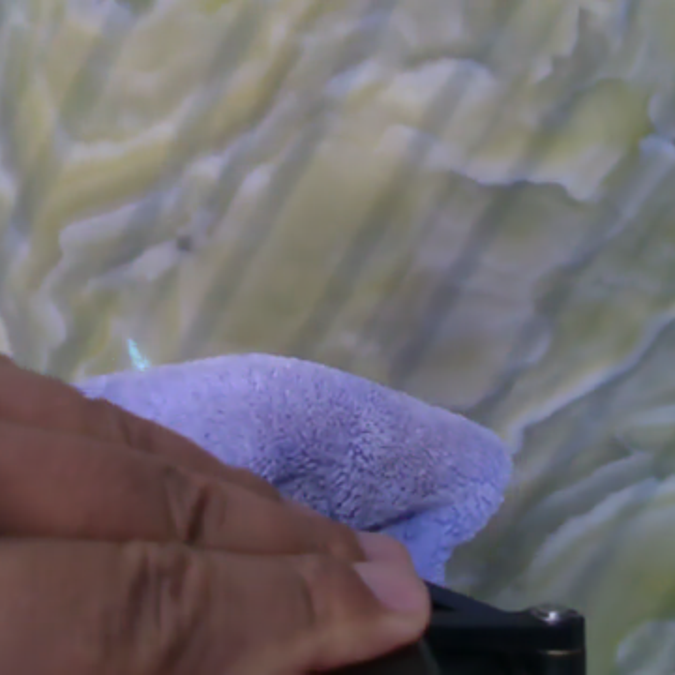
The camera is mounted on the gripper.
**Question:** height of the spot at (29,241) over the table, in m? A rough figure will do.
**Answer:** 0.00 meters.

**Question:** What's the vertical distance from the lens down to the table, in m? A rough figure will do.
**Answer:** 0.33 meters.

